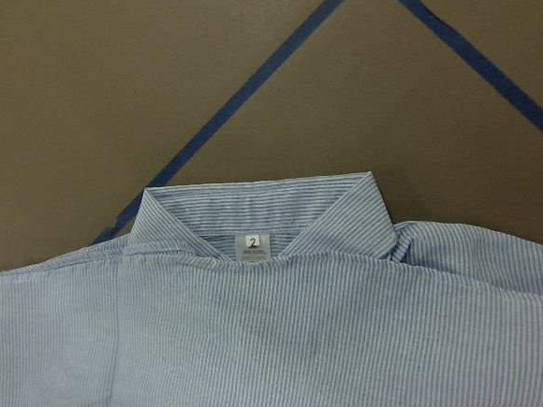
The estimated depth of the spot at pixel column 179, row 338 from the camera is twenty-eight centimetres.
Between the spot at pixel column 298, row 14 and the spot at pixel column 324, row 338, the object deeper in the scene is the spot at pixel column 298, row 14.
The camera is separated from the spot at pixel column 205, row 70 by thirty-two centimetres.
Judging by eye, the spot at pixel column 225, row 309 is twenty-seven centimetres from the camera.
Relative to the camera, the spot at pixel column 315, row 30 sits at a depth of thirty centimetres.
Relative to the camera, the spot at pixel column 281, row 78 sits at a depth of thirty centimetres.
The segment joining the spot at pixel column 225, row 309 and the spot at pixel column 324, row 338 has a length of six centimetres.
In the real scene, the spot at pixel column 179, row 338 and the spot at pixel column 315, row 30 are separated by twenty-three centimetres, point to point.
